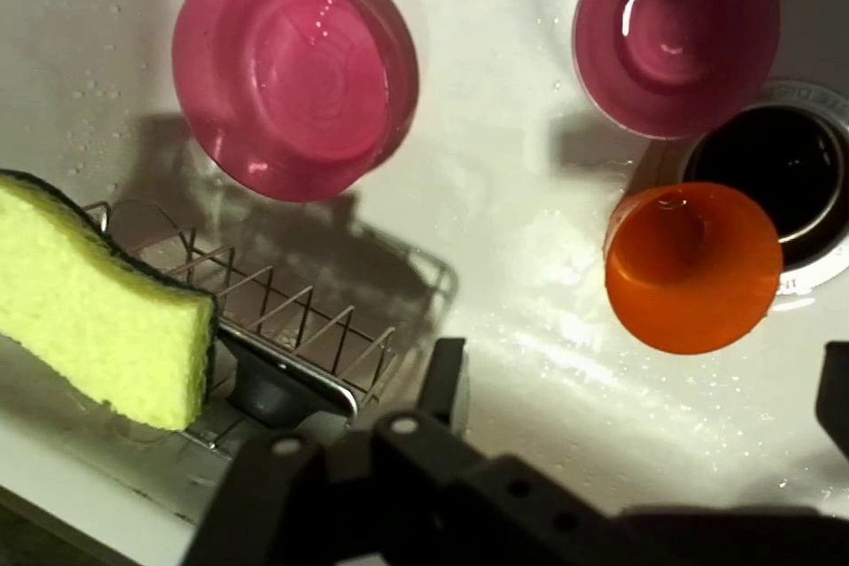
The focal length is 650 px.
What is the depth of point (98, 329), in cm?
26.5
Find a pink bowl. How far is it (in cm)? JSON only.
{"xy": [673, 29], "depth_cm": 31.1}
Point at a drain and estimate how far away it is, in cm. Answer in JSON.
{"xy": [800, 153], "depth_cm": 32.6}
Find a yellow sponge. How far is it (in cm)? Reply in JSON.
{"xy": [109, 321], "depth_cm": 26.2}
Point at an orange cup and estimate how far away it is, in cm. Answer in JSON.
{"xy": [693, 250], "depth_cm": 35.2}
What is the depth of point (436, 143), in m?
0.375
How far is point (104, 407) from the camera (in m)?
0.304
